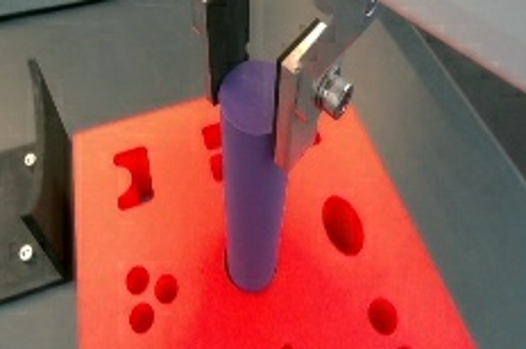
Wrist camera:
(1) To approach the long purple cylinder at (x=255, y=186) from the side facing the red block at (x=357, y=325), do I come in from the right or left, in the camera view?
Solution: right
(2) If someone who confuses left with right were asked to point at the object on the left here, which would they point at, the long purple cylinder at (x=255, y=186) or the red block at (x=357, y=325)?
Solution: the red block
